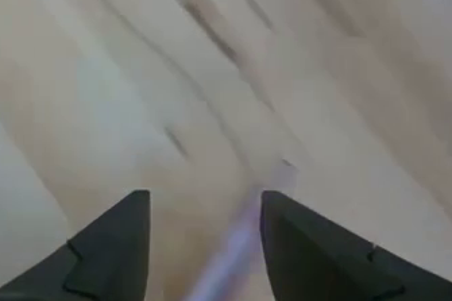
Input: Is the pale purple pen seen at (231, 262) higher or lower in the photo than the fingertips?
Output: lower
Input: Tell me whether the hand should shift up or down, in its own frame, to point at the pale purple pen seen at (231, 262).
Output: down
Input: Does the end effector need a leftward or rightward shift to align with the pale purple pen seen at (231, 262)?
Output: right
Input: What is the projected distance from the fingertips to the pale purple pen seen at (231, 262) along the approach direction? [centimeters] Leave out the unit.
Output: 2.8
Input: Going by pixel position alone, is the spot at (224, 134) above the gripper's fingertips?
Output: yes
